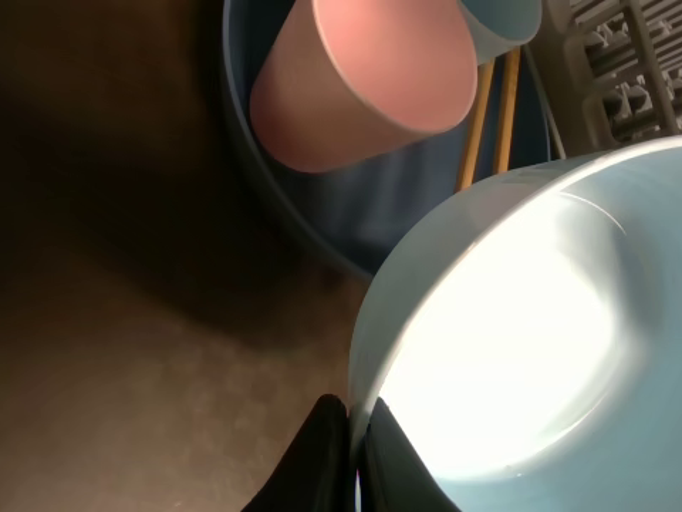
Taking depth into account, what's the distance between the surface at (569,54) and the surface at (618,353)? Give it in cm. 22.9 cm
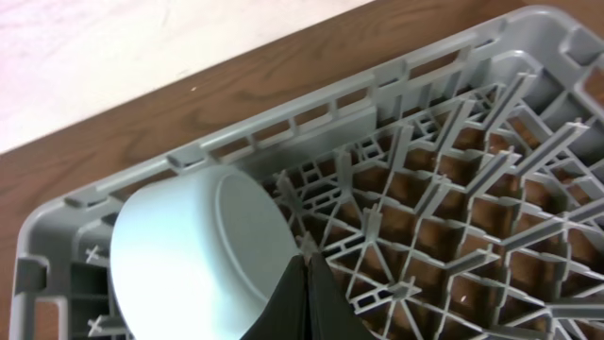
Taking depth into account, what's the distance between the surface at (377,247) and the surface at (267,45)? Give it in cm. 31.0 cm
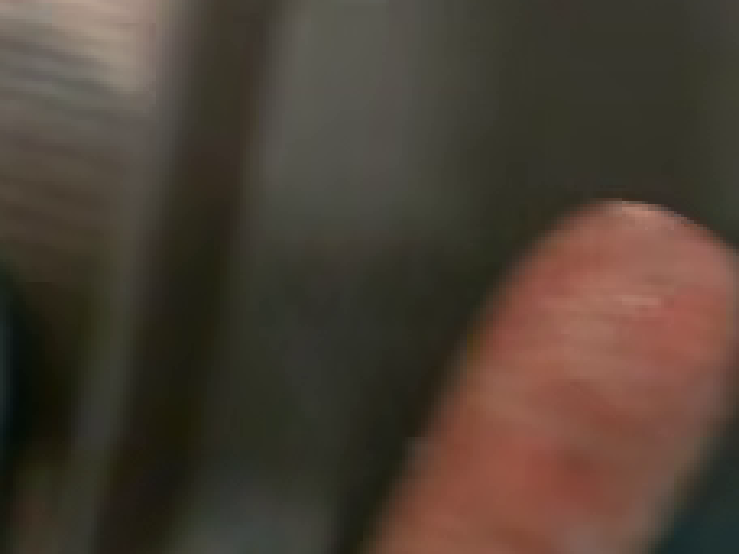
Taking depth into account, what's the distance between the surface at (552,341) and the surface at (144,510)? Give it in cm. 6.0 cm
